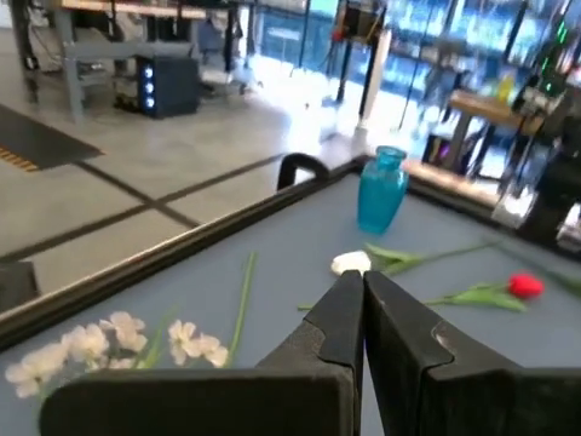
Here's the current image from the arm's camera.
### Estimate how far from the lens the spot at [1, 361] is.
35 centimetres

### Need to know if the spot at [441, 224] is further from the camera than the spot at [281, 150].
Nope

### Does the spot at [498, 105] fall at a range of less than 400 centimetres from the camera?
Yep

